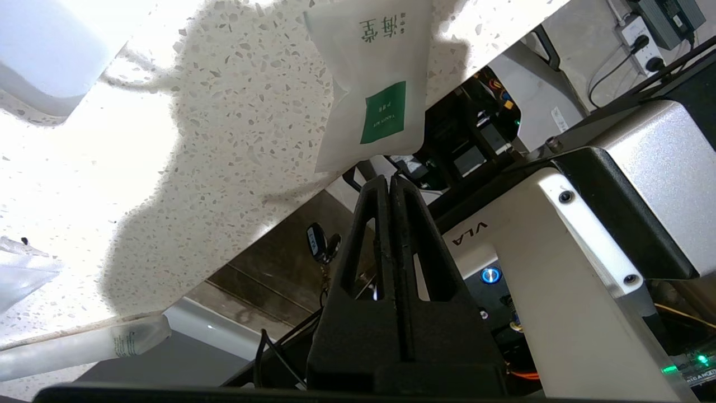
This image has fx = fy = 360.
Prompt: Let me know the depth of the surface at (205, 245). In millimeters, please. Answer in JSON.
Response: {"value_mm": 261}

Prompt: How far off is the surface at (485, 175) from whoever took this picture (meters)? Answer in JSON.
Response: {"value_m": 0.399}

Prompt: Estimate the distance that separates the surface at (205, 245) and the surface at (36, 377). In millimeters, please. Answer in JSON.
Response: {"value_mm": 261}

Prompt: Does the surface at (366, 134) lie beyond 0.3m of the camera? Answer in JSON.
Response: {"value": false}

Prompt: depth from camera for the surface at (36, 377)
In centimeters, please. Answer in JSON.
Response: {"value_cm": 34.9}

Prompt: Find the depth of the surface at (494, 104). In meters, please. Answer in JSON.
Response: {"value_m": 0.962}

